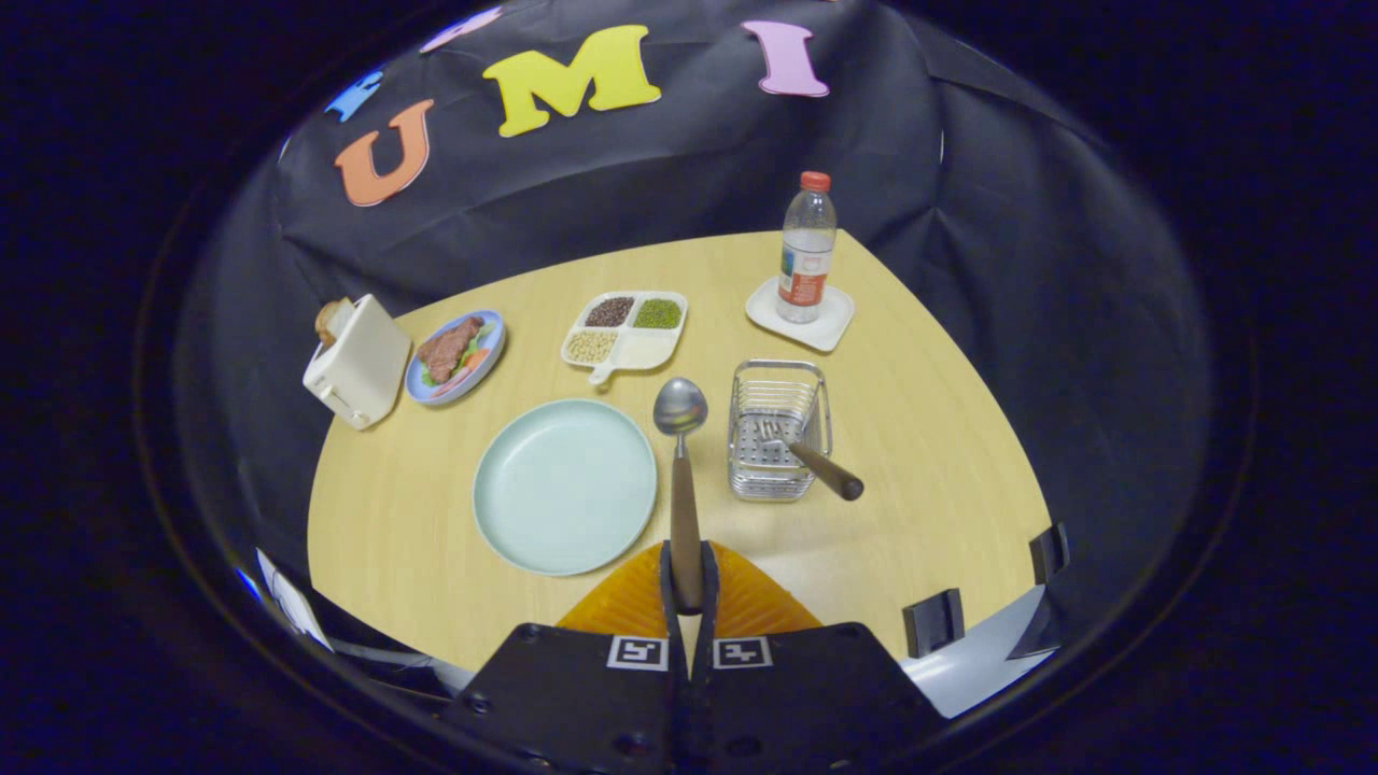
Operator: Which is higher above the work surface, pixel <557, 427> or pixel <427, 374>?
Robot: pixel <427, 374>
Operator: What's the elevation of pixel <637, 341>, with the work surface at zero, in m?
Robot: 0.020 metres
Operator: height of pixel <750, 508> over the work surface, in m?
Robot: 0.000 metres
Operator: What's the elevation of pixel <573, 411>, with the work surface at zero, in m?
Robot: 0.026 metres
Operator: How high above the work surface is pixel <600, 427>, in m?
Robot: 0.016 metres
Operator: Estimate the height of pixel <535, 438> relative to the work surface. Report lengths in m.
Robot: 0.017 metres
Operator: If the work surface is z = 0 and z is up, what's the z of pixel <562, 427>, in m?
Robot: 0.016 metres
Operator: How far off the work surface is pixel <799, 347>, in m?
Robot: 0.000 metres
